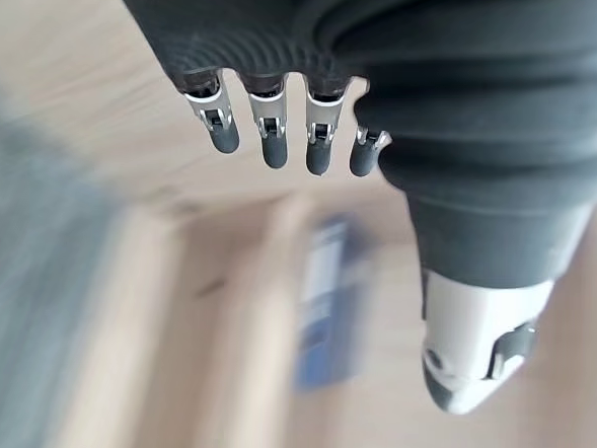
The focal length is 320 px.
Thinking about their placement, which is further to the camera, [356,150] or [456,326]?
[356,150]

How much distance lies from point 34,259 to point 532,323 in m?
0.773

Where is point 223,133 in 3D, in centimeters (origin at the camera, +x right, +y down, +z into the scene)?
(-3.8, -4.6, 16.7)

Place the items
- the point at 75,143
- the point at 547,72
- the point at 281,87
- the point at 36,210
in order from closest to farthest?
the point at 547,72
the point at 281,87
the point at 75,143
the point at 36,210

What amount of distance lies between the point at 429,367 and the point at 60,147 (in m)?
0.631

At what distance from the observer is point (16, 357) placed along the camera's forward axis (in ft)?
1.855

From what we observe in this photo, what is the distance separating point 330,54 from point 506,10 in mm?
32

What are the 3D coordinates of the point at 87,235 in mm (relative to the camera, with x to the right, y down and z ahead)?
(-447, 25, 680)

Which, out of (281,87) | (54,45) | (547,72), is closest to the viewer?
(547,72)

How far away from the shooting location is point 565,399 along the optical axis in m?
0.435

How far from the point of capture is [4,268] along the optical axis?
563mm

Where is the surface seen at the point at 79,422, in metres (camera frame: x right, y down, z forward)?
(-0.413, 0.375, 0.579)

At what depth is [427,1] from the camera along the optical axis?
45 mm

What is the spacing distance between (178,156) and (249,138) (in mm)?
132

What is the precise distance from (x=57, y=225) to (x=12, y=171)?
4.64 inches

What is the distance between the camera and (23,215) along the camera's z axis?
595 millimetres

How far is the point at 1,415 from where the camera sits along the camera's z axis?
21.11 inches

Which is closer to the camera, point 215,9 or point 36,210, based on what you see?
point 215,9

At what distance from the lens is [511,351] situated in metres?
0.063

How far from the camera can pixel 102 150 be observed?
504mm

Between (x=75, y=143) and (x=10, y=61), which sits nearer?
(x=10, y=61)

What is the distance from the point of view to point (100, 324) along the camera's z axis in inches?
24.86

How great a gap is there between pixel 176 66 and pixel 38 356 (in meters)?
0.750
